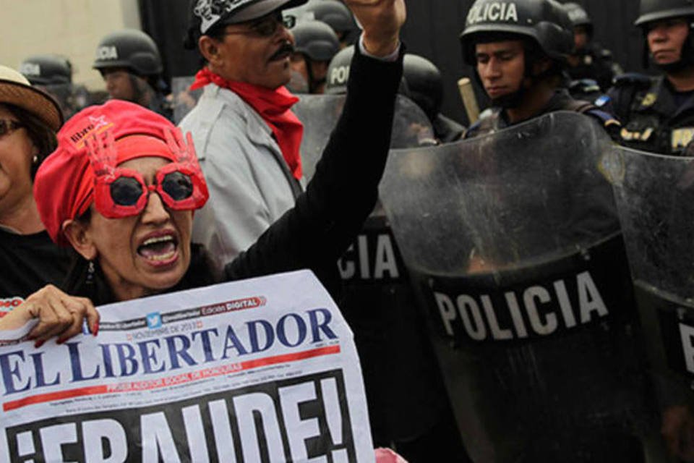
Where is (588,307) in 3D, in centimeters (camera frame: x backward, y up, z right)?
(-353, -22, 70)

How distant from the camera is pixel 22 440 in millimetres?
2018

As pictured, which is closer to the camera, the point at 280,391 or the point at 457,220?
the point at 280,391

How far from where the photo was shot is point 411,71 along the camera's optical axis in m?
5.50

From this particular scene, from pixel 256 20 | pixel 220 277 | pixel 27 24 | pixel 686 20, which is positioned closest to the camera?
pixel 220 277

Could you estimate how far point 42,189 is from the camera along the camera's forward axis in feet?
7.80

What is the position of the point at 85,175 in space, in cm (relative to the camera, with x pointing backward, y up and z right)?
(-230, 11, -49)

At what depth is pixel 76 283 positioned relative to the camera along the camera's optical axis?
2426mm

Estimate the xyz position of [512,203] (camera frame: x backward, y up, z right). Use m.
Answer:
(-3.62, 0.08, 0.49)

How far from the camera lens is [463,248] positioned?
3.73 metres

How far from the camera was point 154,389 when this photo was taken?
80.9 inches

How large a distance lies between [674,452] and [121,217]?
5.84ft

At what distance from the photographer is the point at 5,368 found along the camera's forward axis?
80.8 inches

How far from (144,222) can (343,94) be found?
9.53 feet

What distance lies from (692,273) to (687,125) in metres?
2.78

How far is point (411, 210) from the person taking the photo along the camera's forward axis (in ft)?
12.8

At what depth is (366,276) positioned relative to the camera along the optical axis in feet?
15.4

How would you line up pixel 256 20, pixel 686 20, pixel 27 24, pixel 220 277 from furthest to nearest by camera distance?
pixel 27 24 > pixel 686 20 > pixel 256 20 > pixel 220 277

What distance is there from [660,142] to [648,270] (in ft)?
8.40

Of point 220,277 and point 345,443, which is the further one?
point 220,277

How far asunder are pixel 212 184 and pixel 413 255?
821 mm

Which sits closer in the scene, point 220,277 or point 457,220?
point 220,277

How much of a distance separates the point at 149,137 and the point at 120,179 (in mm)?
140
